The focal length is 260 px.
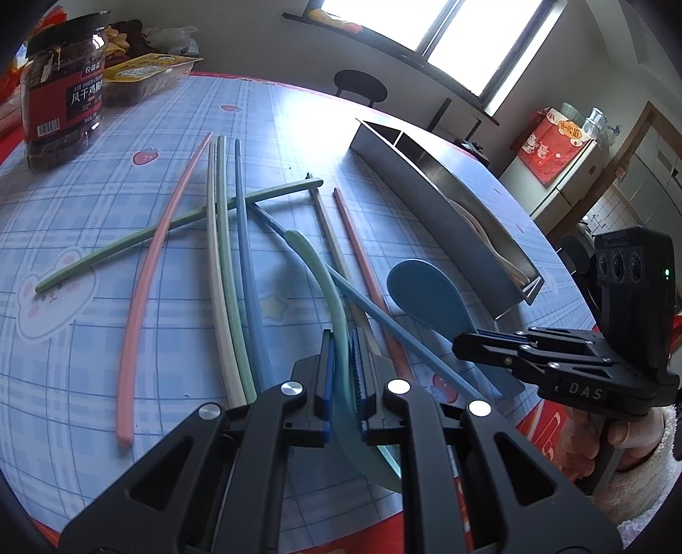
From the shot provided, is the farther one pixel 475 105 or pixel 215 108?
pixel 475 105

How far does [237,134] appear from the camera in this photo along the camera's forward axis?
9.13 inches

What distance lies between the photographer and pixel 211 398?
0.094 meters

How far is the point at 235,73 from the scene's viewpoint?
2.730 ft

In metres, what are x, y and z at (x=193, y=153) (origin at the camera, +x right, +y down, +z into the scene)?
(-0.129, -0.105, 0.187)

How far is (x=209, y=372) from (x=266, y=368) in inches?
1.06

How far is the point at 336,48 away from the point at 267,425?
1.344m

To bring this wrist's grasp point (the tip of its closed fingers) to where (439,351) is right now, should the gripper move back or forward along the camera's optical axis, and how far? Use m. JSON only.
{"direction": "forward", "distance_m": 0.033}

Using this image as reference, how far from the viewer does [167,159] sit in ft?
0.557

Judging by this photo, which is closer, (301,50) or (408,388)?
(408,388)

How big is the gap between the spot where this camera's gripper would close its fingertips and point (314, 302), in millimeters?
29

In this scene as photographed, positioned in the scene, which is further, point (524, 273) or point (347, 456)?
point (524, 273)

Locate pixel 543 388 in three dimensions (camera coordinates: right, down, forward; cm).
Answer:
(10.9, 6.1, 10.0)

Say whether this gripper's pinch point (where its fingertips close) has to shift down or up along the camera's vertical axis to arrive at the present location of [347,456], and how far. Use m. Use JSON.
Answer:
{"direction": "down", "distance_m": 0.043}

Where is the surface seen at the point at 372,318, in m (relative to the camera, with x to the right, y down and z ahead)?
(0.018, 0.025, 0.147)

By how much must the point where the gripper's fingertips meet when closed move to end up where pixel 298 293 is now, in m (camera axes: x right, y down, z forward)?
(-0.024, -0.023, 0.017)

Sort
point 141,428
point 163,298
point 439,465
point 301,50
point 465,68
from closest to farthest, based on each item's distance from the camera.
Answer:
point 439,465
point 141,428
point 163,298
point 301,50
point 465,68

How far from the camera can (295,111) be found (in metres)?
0.334

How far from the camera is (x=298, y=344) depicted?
12.9 cm

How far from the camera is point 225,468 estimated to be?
0.055m

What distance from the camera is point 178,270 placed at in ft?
0.402

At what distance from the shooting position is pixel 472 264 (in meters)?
0.221

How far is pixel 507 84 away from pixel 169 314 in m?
2.152

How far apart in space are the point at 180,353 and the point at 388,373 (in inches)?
3.57

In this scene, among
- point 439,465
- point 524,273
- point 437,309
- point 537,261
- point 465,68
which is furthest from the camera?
point 465,68

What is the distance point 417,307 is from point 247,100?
0.360 m

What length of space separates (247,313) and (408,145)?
0.328 meters
